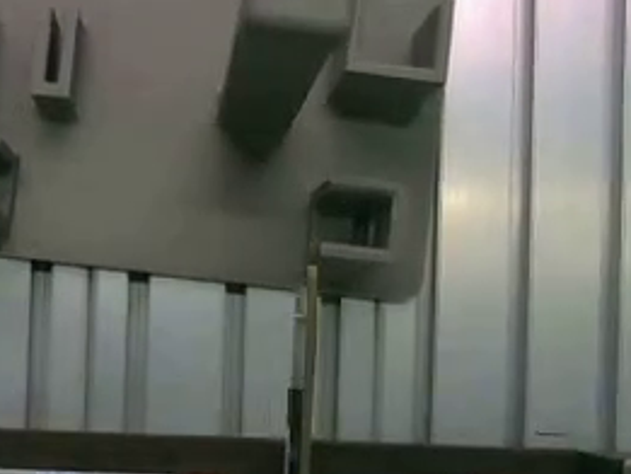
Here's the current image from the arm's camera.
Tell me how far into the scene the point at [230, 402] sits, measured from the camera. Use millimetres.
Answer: 386 mm
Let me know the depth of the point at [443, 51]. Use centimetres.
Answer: 37.3 cm
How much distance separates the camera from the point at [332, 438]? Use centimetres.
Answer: 38.9 cm
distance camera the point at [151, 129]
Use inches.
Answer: 15.4 in
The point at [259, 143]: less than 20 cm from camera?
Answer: no
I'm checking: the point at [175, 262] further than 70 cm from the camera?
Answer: no
